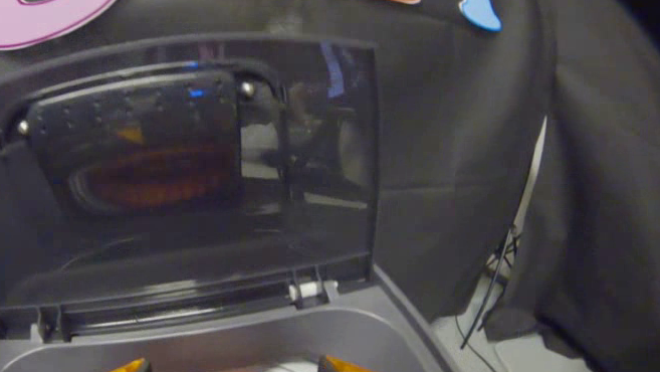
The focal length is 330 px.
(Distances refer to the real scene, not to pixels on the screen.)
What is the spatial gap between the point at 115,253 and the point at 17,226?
8.2cm

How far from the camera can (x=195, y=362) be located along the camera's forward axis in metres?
0.224

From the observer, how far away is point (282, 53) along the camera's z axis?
19.4 centimetres

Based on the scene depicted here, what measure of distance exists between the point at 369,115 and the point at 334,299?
17.3 cm

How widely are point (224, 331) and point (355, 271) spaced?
12.6 centimetres

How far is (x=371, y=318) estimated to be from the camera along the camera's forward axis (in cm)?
24.9

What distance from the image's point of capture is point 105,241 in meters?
0.189

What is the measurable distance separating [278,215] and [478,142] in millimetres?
506

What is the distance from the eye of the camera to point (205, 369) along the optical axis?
0.749ft

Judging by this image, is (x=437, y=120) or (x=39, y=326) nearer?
(x=39, y=326)

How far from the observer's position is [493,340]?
1.005 meters

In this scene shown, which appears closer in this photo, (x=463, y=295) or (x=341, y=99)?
(x=341, y=99)

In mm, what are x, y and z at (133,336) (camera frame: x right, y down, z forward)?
(-155, 139, 204)

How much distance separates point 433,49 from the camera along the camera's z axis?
48.4 cm

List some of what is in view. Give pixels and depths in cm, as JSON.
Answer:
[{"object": "washing machine", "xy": [230, 345], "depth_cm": 23.5}]

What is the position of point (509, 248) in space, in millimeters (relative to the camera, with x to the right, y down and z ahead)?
(660, 213, 1036)

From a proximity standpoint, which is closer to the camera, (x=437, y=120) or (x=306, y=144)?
(x=306, y=144)

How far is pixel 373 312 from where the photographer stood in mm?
255
